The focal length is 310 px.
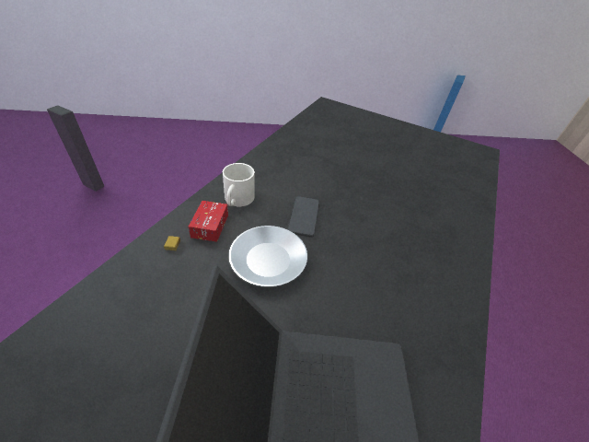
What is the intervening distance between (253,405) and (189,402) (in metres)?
0.13

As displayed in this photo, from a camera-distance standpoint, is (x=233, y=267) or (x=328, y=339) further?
(x=233, y=267)

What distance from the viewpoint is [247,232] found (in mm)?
722

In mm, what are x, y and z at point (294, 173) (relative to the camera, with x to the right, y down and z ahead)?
(1, -146, 948)

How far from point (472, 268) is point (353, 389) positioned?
0.43 m

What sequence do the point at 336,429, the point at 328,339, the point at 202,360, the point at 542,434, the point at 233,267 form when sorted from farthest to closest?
1. the point at 542,434
2. the point at 233,267
3. the point at 328,339
4. the point at 336,429
5. the point at 202,360

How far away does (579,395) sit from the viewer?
4.820ft

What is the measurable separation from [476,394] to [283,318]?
14.02 inches

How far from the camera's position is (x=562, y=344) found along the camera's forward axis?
165.3 cm

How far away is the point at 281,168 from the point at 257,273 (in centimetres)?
40.6

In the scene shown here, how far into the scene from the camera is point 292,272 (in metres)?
0.66

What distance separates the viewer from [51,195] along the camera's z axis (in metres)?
2.13

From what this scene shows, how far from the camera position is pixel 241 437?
0.39 m

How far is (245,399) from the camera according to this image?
419 mm

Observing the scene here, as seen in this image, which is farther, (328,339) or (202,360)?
(328,339)

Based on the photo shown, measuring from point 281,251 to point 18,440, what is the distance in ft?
1.67

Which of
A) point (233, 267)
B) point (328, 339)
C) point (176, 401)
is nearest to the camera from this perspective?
point (176, 401)

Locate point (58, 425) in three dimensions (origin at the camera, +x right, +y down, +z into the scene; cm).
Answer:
(-34.2, 29.6, 44.7)

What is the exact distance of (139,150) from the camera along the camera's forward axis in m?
2.61

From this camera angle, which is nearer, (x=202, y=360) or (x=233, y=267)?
(x=202, y=360)

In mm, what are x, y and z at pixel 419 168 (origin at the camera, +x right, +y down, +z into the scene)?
(416, -173, 1029)

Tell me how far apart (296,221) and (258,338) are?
354 millimetres

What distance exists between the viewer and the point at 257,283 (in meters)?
0.62
